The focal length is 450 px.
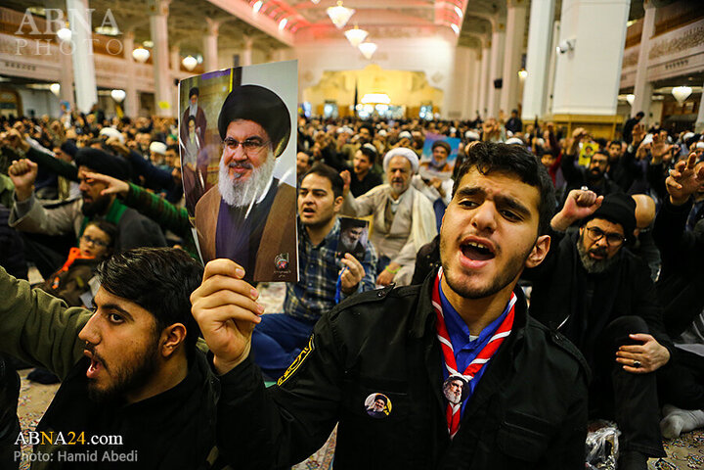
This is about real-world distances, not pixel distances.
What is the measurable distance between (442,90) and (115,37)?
2117 centimetres

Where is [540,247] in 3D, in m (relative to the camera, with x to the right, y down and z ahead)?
(0.53, 0.03, 1.28)

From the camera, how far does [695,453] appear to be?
2475mm

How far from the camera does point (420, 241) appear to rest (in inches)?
150

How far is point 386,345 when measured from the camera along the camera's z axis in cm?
120

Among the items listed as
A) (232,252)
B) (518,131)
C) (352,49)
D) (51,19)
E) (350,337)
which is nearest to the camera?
(232,252)

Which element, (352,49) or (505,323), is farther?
(352,49)

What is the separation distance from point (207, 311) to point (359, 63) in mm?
35062

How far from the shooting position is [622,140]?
7078 mm

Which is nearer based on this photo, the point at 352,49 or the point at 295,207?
the point at 295,207

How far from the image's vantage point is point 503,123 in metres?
11.2

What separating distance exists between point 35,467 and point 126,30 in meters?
26.3

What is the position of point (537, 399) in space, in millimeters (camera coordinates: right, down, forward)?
(472, 420, 1153)

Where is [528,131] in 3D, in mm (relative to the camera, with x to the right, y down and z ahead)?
(3973, -2322, 10188)

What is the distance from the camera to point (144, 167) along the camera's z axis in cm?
427

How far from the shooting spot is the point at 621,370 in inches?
89.8

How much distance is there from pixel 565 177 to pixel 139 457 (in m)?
4.98

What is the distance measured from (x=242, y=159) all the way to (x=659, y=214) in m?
2.67

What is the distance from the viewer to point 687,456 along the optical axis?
2447mm

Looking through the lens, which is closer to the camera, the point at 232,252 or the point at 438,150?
the point at 232,252

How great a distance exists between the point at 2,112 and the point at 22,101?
4.64 feet

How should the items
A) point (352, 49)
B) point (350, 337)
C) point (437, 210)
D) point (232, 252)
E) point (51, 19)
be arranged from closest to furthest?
point (232, 252), point (350, 337), point (437, 210), point (51, 19), point (352, 49)

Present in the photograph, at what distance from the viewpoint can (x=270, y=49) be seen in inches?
1277
